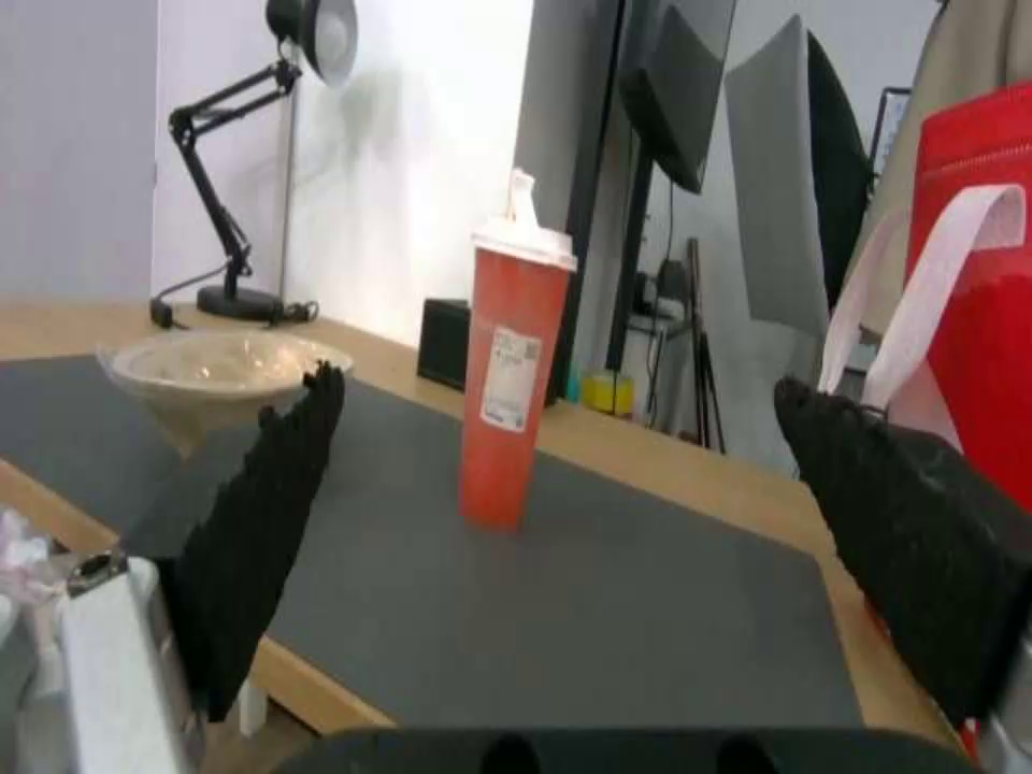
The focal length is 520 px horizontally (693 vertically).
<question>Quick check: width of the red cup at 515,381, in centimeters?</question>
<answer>I'd put it at 6.7 cm.</answer>
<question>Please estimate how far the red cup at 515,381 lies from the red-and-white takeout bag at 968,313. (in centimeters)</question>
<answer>Somewhere around 27.4 cm.</answer>
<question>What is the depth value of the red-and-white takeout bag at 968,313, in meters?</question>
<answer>I'd estimate 0.257 m.</answer>
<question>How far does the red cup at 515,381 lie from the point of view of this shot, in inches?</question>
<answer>Close to 16.1 in.</answer>
